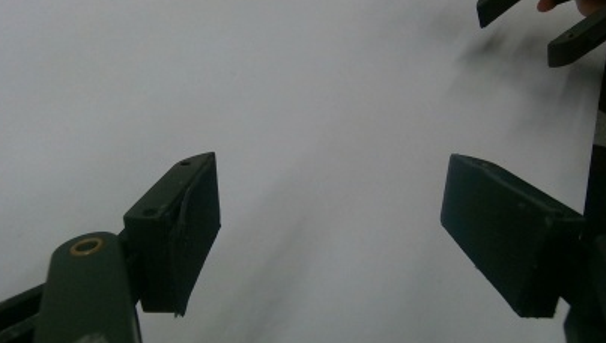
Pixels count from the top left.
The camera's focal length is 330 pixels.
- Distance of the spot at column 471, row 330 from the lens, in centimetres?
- 16.4 cm.
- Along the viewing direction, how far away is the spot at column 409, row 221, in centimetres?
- 19.1 cm.
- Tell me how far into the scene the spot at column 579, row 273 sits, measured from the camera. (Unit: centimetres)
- 6.8 cm.
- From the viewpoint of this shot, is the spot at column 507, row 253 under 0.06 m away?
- No.
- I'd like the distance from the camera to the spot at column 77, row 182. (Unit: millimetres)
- 169 mm.
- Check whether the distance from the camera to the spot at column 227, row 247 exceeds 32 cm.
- No.
